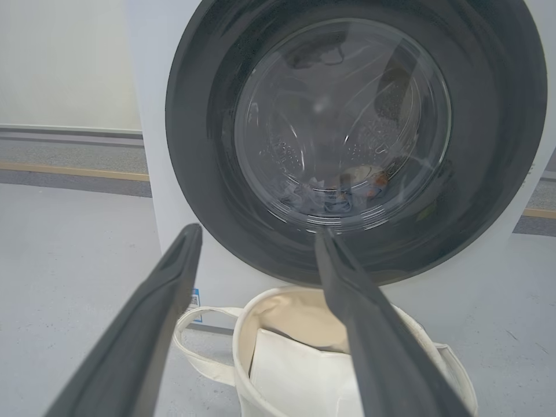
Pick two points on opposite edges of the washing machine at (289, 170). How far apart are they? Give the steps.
True size ~ 59.4 cm
Endpoints: (148, 170), (542, 170)
Apparent size = 542 - 148 = 394 px
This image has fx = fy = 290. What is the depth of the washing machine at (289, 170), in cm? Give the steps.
Depth = focal length * true size / apparent size = 290 * 59.4 / 394 = 43.7 cm
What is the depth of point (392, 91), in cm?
38.9
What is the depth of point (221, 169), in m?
0.445
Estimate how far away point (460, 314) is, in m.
0.532
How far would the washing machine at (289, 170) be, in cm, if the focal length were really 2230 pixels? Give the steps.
Depth = focal length * true size / apparent size = 2230 * 59.4 / 394 = 336.2 cm
